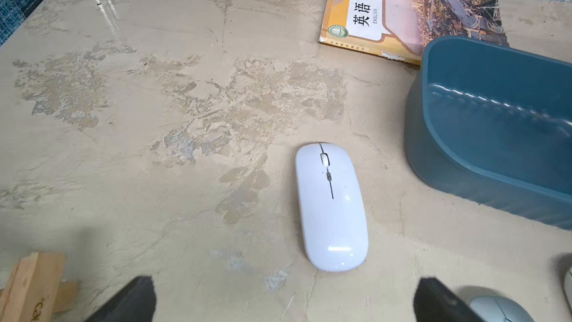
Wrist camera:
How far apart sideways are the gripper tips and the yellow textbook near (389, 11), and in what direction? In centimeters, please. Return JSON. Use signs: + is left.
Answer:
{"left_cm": -15}
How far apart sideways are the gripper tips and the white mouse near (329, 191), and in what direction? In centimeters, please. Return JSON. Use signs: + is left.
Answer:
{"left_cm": -4}
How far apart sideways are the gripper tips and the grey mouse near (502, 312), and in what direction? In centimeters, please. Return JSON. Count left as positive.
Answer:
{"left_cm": -16}
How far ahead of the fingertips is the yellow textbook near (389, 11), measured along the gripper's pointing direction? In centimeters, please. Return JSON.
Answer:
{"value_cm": 37}
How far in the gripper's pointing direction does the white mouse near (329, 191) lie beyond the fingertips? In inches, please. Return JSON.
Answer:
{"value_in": 5}
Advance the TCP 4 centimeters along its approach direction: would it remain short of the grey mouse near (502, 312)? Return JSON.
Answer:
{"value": true}
